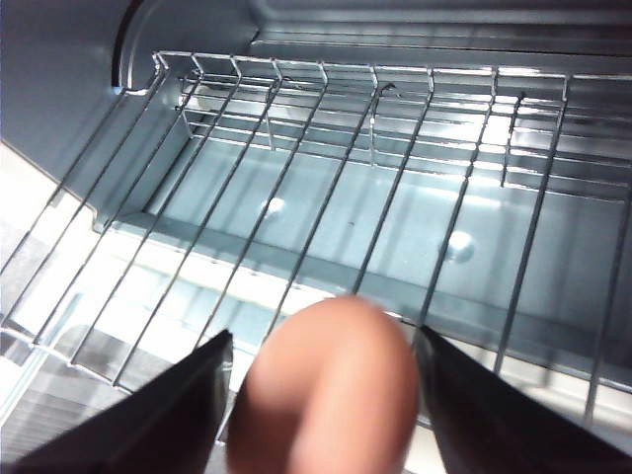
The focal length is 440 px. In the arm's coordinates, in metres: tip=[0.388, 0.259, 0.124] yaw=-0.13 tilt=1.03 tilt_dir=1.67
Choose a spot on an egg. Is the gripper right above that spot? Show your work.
Egg: at (330, 389)
Spot straight below the gripper: (327, 342)
Offset right in the picture ≈ 0.008 m
Offset up in the picture ≈ -0.019 m
Picture right, in the arm's axes = (cos(yaw), sin(yaw)) = (cos(-0.13), sin(-0.13)) = (0.992, -0.130)
Picture up, in the arm's axes = (-sin(yaw), cos(yaw)) = (0.130, 0.992)
Move = offset right × picture right + offset up × picture up = 0.008 × (0.992, -0.130) + (-0.019) × (0.130, 0.992) = (0.005, -0.020) m
Goal = tip + move = (0.388, 0.259) + (0.005, -0.020) = (0.393, 0.239) m
Length of the move = √(0.005² + (-0.020)²) = 0.021 m
Lined up (within 0.02 m)? 0.021 ≥ 0.02, so no
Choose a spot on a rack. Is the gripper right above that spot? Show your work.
Rack: at (395, 148)
Spot straight below the gripper: (327, 342)
Offset right in the picture ≈ 0.017 m
Offset up in the picture ≈ 0.129 m
Picture right, in the arm's axes = (cos(yaw), sin(yaw)) = (cos(-0.13), sin(-0.13)) = (0.992, -0.130)
Picture up, in the arm's axes = (-sin(yaw), cos(yaw)) = (0.130, 0.992)
Move = offset right × picture right + offset up × picture up = 0.017 × (0.992, -0.130) + 0.129 × (0.130, 0.992) = (0.034, 0.126) m
Goal = tip + move = (0.388, 0.259) + (0.034, 0.126) = (0.422, 0.385) m
Length of the move = √(0.034² + 0.126²) = 0.131 m
Lined up (within 0.02 m)? 0.131 ≥ 0.02, so no
